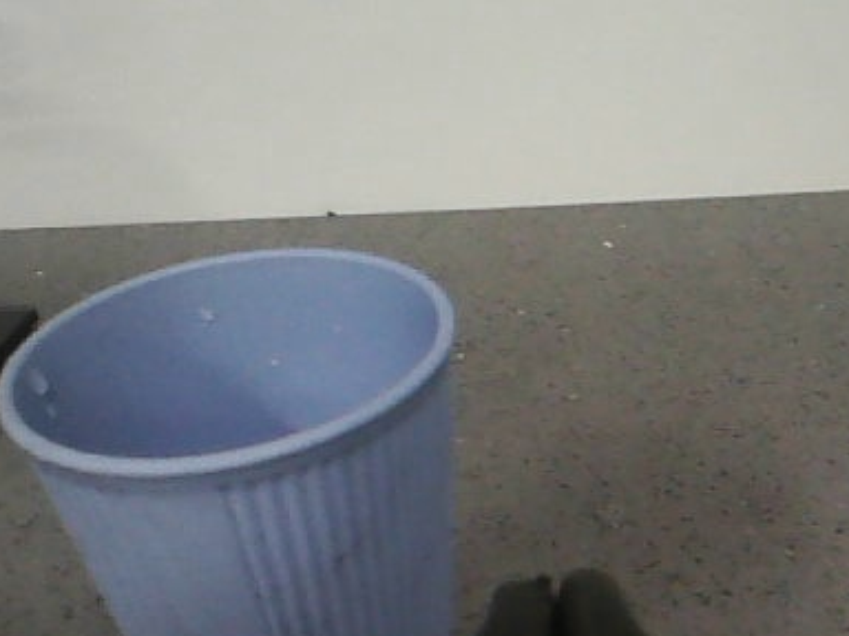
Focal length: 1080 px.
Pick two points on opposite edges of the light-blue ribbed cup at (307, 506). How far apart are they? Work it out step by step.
True size ≈ 7.1 cm
Opposite edges: (113, 618), (451, 425)
Apparent size = √((451 - 113)² + (618 - 425)²) = 389 px
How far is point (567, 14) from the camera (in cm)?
49.0
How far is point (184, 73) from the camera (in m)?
0.510
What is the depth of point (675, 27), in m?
0.491
